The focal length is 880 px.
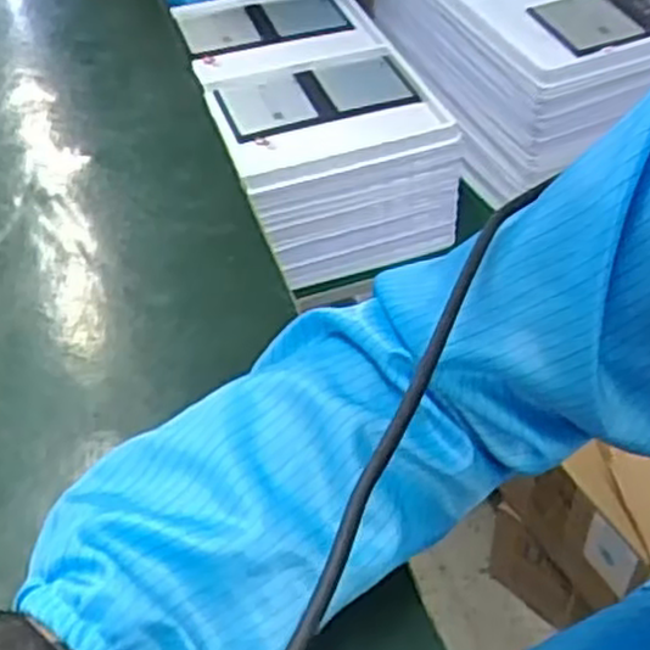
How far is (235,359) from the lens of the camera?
0.46 m

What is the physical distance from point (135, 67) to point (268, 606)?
0.48 meters

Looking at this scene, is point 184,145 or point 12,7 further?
point 12,7

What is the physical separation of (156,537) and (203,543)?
0.056 ft

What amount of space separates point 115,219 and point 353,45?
421 mm

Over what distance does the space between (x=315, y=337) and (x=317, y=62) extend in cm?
52.4

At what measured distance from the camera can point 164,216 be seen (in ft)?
1.79

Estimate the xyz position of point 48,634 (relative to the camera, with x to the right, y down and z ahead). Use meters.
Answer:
(-0.092, 0.103, 0.304)

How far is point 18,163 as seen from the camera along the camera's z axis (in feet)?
1.93

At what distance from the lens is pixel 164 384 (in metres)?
0.46

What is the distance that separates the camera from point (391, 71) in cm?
83.0

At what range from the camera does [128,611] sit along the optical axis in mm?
305

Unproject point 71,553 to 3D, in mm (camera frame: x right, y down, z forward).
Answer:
(-88, 79, 314)

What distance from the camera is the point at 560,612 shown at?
105.0 centimetres

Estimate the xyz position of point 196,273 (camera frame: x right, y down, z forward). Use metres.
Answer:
(-0.074, -0.030, 0.513)

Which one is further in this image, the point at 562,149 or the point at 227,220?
the point at 562,149

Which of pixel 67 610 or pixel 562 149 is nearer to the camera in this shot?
pixel 67 610

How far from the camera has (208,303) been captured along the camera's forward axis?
496 mm

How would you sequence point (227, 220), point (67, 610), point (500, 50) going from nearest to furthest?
point (67, 610) → point (227, 220) → point (500, 50)

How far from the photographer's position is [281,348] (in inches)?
16.31

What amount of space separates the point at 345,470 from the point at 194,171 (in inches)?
11.60

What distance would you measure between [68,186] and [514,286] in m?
0.35

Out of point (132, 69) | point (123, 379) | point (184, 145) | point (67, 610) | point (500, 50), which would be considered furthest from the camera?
point (500, 50)
